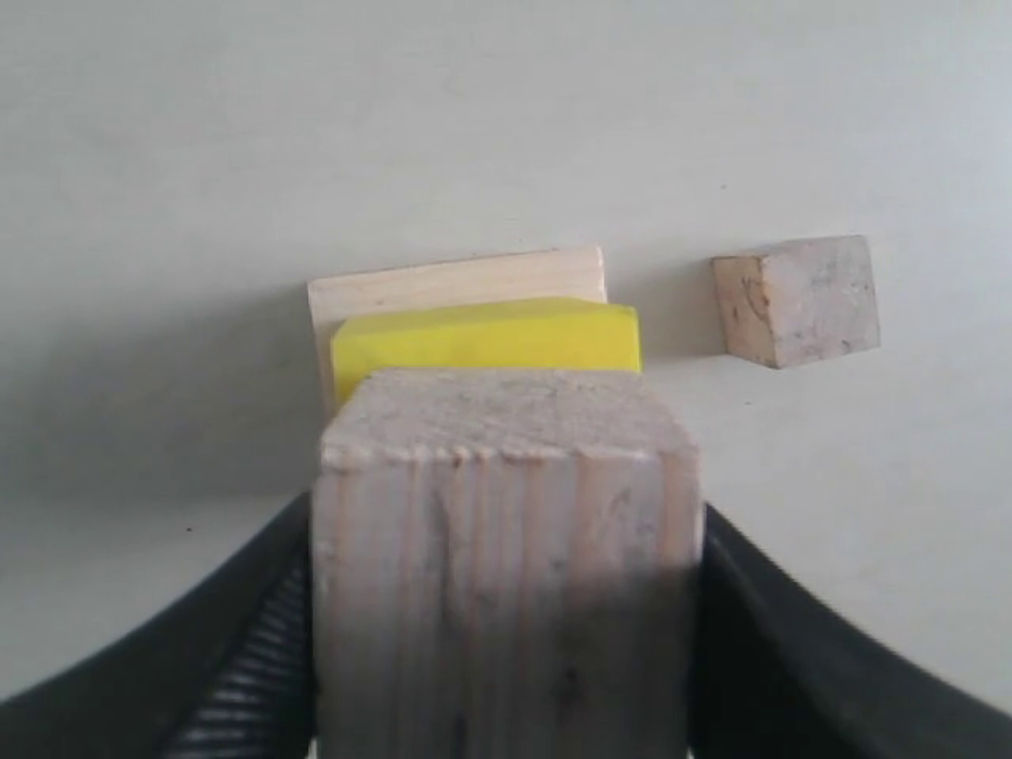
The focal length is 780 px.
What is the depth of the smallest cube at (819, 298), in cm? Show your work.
Actual span ≈ 5.3 cm
Edges: (721, 315), (873, 290)
Span in pixels = √((873 - 721)² + (315 - 290)²) = 154 px
Distance = focal length · actual span / span in pixels = 780 · 5.3 / 154 = 26.8 cm
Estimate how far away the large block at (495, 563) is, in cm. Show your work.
Actual span ≈ 4.4 cm
Edges: (313, 563), (696, 563)
Span in pixels = 696 - 313 = 383 px
Distance = focal length · actual span / span in pixels = 780 · 4.4 / 383 = 9.0 cm
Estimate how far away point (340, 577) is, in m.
0.09
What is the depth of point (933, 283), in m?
0.31
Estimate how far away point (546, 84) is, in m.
0.28
